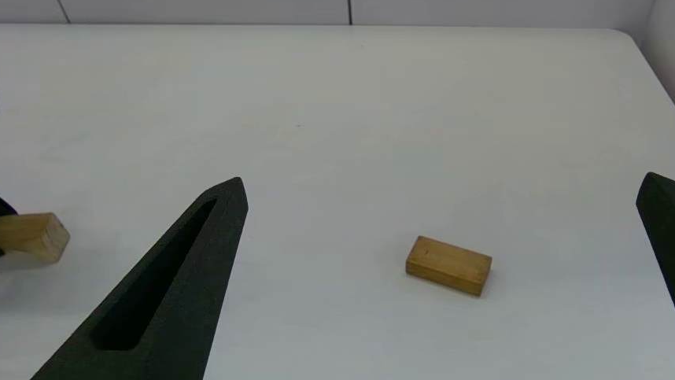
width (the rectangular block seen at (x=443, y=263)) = 29 mm.
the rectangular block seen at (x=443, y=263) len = 56 mm.
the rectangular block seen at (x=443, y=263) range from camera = 356 mm.
